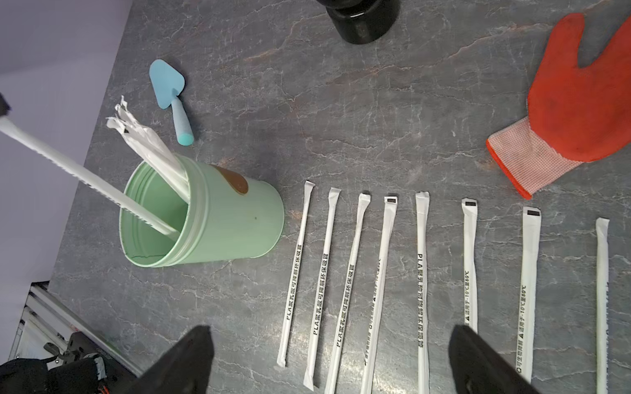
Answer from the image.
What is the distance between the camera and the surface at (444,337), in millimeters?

Approximately 288 mm.

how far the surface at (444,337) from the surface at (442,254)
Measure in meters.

About 0.079 m apart.

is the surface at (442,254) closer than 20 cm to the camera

Nope

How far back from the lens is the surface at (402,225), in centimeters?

32.1 cm.

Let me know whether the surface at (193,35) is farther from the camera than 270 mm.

Yep

